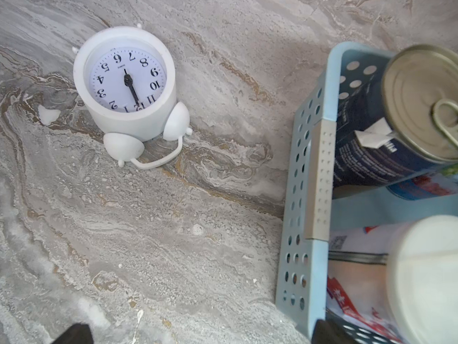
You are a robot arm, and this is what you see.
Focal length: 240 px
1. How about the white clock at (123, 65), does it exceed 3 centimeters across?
Yes
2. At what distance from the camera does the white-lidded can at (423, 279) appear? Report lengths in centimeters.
About 10.9 centimeters from the camera.
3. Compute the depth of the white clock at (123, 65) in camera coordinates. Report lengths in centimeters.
21.6 centimeters.
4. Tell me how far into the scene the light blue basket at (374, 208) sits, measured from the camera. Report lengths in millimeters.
About 242 millimeters from the camera.
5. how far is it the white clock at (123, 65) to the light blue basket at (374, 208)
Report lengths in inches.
Looks like 11.1 inches.
